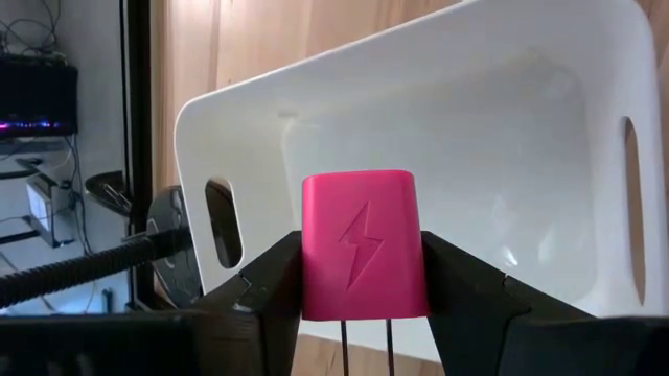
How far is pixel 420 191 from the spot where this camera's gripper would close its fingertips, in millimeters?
96

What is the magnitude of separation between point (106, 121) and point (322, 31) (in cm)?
224.3

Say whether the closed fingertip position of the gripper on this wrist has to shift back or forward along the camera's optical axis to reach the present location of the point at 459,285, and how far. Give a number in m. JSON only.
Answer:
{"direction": "back", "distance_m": 0.034}

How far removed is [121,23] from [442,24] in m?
0.334

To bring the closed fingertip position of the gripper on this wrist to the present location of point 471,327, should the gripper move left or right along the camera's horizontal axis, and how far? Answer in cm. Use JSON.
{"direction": "right", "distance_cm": 1.8}

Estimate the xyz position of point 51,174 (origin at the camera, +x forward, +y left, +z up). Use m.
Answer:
(2.489, 2.119, 0.119)

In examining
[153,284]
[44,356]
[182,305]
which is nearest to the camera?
[44,356]

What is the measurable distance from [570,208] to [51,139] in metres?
2.844

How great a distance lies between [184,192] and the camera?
0.195 metres

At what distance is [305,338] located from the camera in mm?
266

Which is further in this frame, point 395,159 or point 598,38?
point 395,159

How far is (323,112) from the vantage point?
0.220 meters

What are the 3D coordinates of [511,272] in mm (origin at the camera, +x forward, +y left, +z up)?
(176, -92, -43)

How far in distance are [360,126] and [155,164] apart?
0.237m

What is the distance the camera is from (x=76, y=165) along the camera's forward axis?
227.8cm

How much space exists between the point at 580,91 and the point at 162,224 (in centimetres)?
31.8

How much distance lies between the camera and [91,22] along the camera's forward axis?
1895 millimetres

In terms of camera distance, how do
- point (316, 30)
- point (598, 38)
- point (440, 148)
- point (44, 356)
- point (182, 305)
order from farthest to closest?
1. point (182, 305)
2. point (316, 30)
3. point (440, 148)
4. point (598, 38)
5. point (44, 356)

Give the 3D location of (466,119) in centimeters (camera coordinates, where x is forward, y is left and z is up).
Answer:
(17.6, -6.8, 3.7)

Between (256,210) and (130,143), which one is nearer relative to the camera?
(256,210)

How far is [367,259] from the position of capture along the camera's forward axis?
3.42 inches

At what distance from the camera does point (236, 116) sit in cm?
19.9

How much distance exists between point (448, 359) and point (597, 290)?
12.1 cm

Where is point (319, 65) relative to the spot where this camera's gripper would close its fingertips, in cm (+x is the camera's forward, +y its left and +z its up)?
(3.3, 1.7, 7.2)

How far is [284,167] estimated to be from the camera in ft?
0.814

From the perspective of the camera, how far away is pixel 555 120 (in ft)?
0.510

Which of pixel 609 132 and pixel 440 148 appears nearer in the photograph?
pixel 609 132
